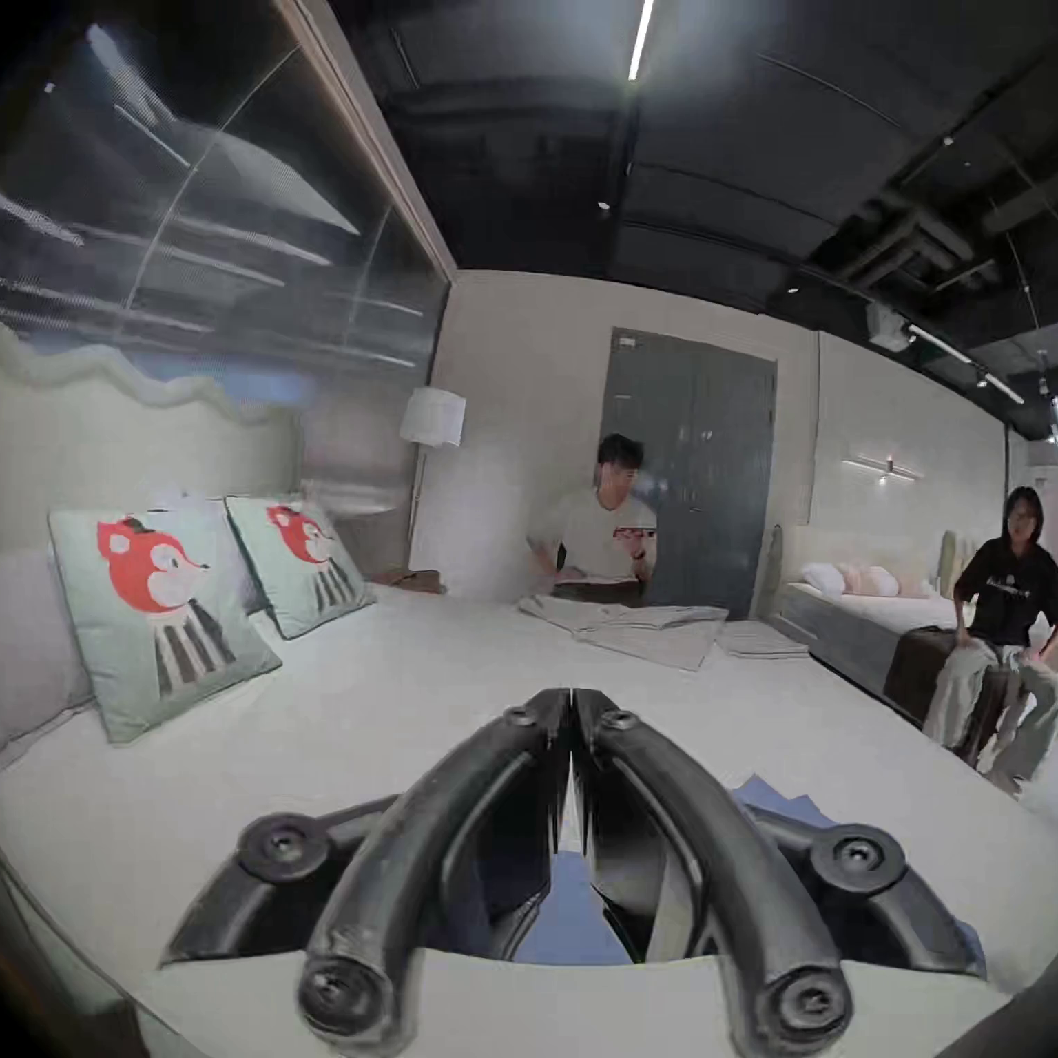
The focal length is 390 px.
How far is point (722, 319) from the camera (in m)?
2.888
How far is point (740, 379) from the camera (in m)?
2.932
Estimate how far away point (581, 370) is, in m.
2.870
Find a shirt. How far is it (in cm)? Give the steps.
Position in the image: (577, 523)
Edges: (536, 523), (655, 547)
Size in the image = sqrt((655 - 536)**2 + (547 - 523)**2) = 121 px
Actual size ~ 57.1 cm
Distance = focal length * actual size / size in the image = 390 * 57.1 / 121 = 184.0 cm
